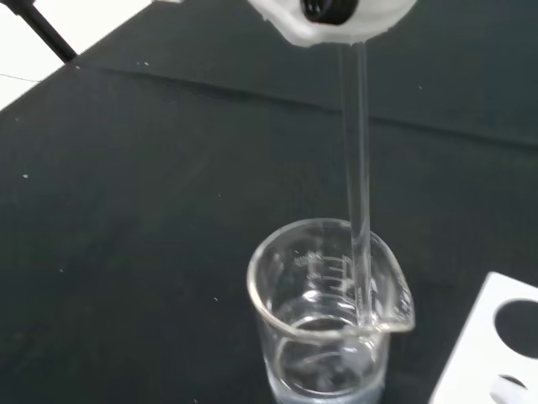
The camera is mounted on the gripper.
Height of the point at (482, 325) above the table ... 9 centimeters
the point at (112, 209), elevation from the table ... 0 centimeters
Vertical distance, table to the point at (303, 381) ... 5 centimeters
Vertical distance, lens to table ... 28 centimeters
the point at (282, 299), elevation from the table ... 5 centimeters
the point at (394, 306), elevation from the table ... 9 centimeters
